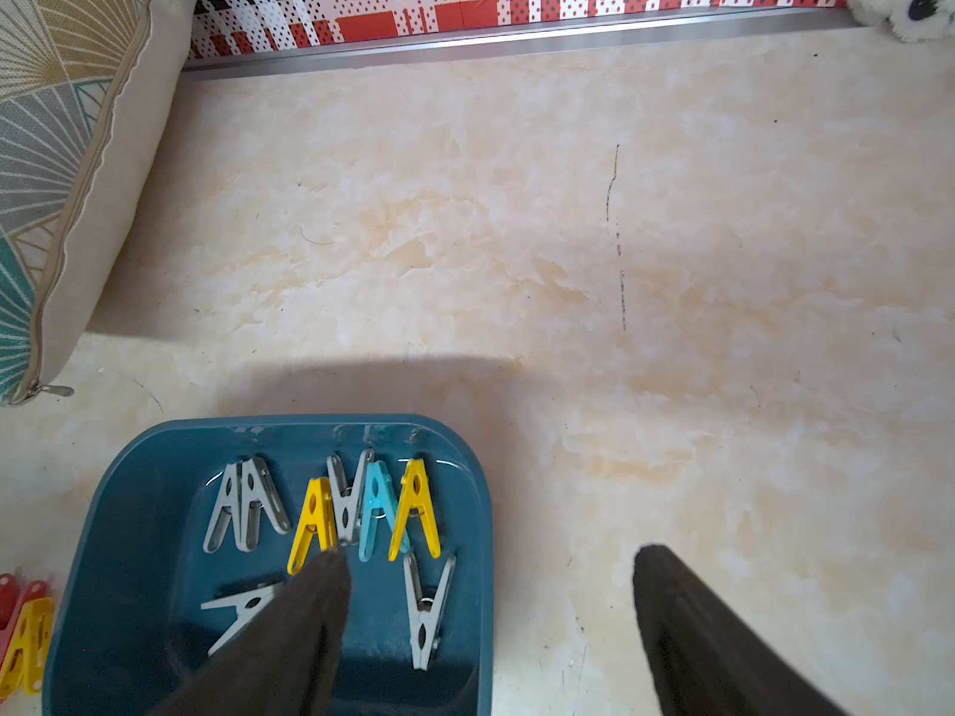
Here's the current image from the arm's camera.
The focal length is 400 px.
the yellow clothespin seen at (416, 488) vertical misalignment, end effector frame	10.0 centimetres down.
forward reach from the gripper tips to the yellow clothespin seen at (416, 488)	13.2 centimetres.
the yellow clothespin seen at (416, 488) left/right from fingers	4.4 centimetres left.
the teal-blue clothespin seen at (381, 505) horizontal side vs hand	Left.
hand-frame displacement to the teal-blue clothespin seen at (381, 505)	6.7 centimetres left, 11.1 centimetres down, 12.9 centimetres forward.
